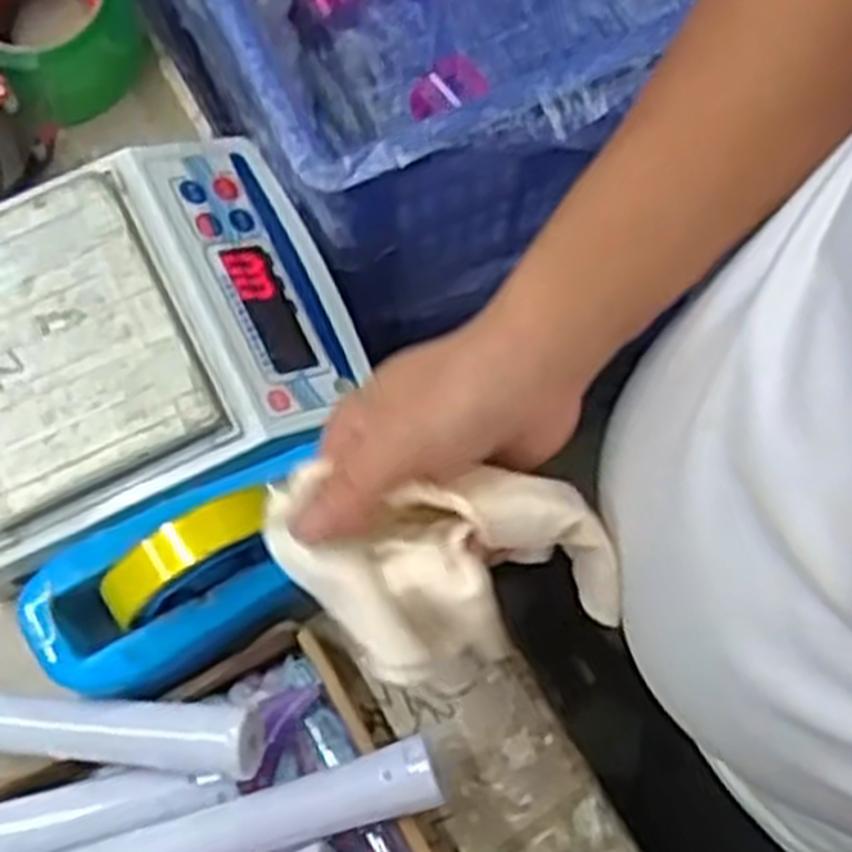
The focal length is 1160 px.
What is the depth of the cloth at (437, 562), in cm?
45.6
